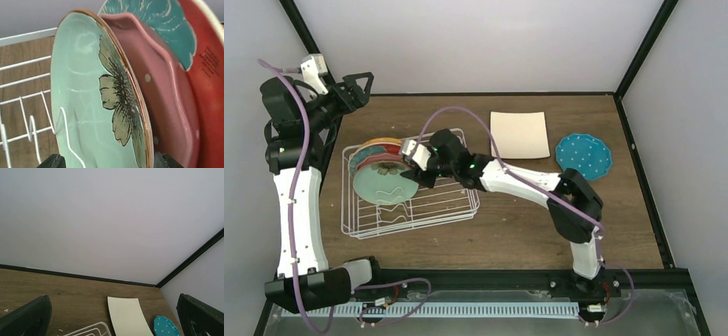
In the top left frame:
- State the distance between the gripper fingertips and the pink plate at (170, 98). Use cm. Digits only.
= 6.3
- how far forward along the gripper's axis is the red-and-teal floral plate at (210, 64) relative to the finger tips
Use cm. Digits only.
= 6.3
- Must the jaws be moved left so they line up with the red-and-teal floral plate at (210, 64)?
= No
